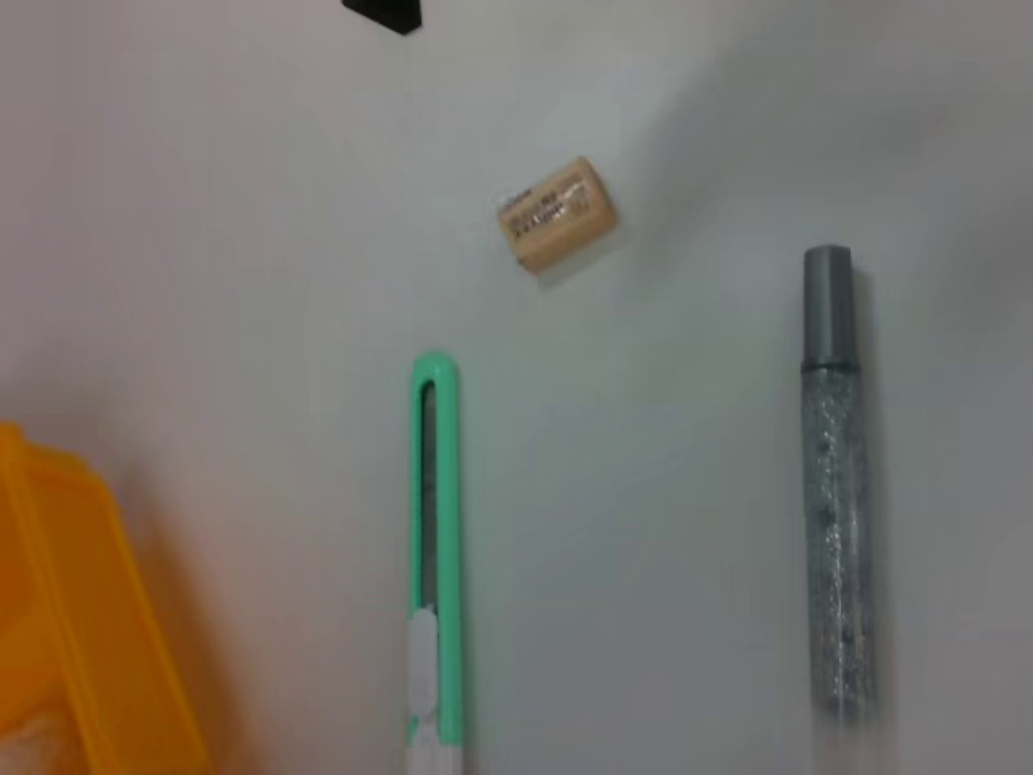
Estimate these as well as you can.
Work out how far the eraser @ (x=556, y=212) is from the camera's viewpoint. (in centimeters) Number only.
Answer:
29.3
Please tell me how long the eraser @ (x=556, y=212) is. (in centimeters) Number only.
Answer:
3.3
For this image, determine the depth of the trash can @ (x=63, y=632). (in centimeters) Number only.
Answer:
27.3
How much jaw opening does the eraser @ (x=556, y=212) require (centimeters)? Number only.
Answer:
2.3
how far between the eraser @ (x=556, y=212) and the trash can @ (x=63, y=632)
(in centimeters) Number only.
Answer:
18.2
